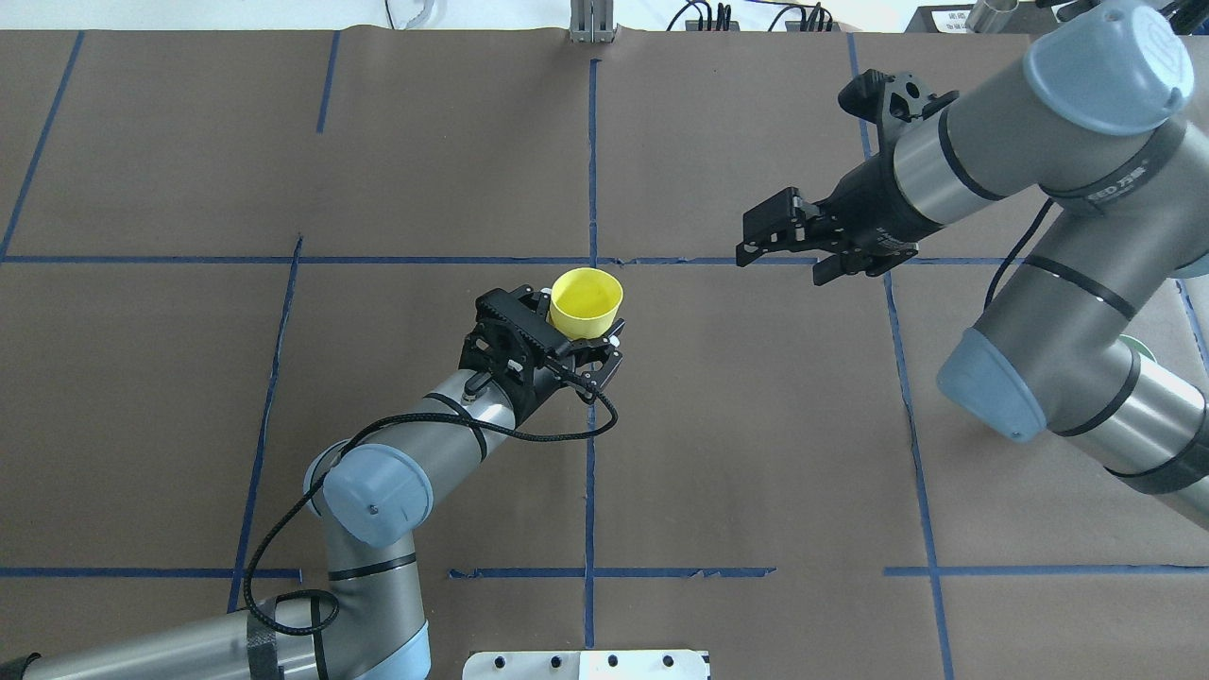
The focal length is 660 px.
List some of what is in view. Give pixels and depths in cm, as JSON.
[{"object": "aluminium frame post", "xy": [591, 21], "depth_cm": 99.2}, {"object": "steel cylinder weight", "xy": [985, 16], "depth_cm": 107.7}]
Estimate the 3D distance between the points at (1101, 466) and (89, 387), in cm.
125.4
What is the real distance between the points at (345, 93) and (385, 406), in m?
0.49
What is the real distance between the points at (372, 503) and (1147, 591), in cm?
85.4
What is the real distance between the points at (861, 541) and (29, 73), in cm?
134.9
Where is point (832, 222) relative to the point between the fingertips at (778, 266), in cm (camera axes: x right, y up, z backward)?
1.6, 2.4, 10.5
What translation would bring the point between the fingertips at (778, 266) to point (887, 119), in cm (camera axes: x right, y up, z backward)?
4.5, 9.5, 14.2
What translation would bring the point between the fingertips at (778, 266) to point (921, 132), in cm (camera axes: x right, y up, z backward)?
5.1, 7.3, 18.2
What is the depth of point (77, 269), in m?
0.89
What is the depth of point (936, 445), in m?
0.81
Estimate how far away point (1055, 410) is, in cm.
43.9
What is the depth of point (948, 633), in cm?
73.7
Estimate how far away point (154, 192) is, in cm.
93.1
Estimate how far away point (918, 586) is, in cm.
75.6
